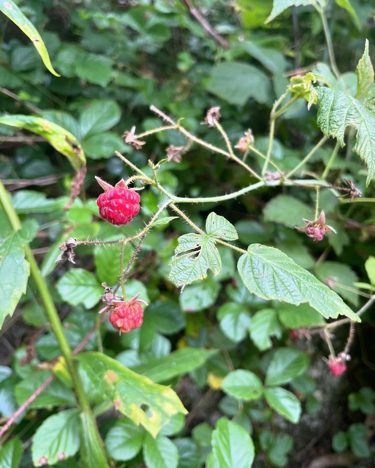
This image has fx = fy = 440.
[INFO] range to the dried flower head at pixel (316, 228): 0.173 metres
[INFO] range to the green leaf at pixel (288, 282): 0.148 metres
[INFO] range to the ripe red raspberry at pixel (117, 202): 0.146 metres
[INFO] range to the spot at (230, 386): 0.246 metres
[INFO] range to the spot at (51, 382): 0.225 metres
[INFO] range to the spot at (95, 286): 0.227 metres
